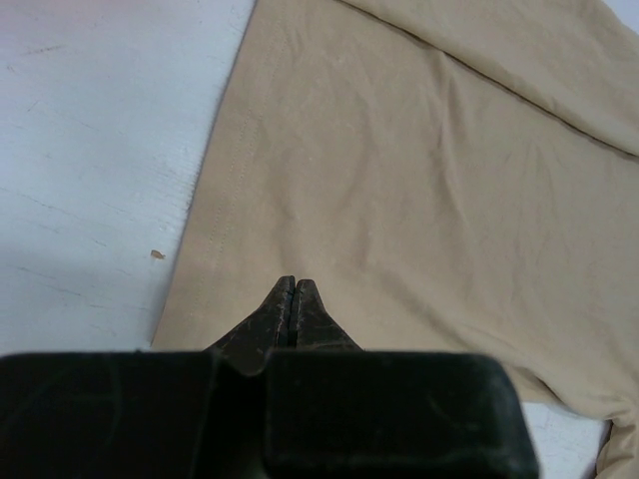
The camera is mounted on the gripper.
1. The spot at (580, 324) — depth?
Maybe 33 cm.
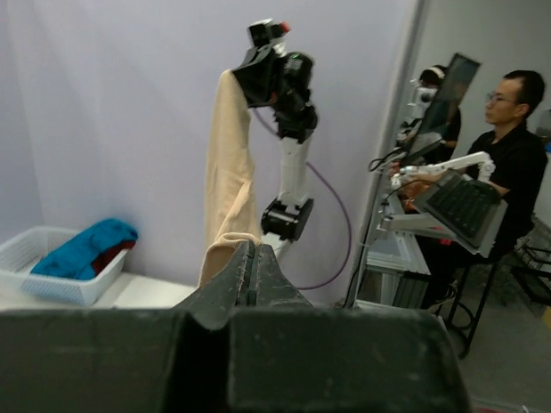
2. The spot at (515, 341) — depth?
Maybe 224 cm.
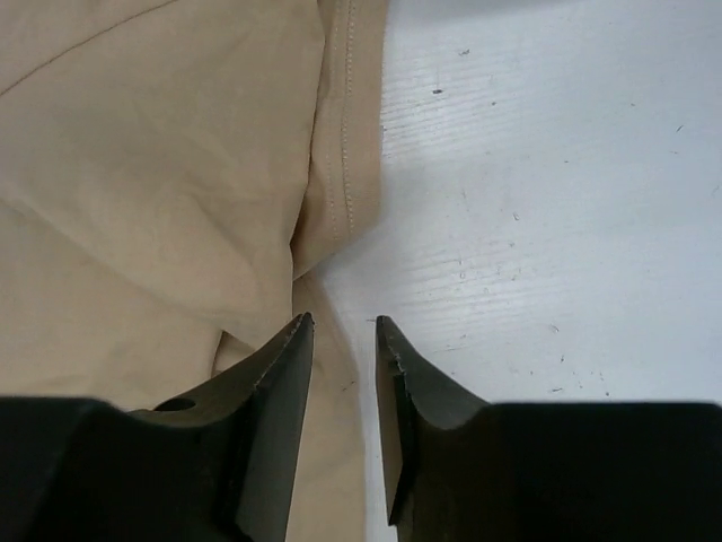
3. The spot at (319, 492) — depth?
Maybe 27 cm.
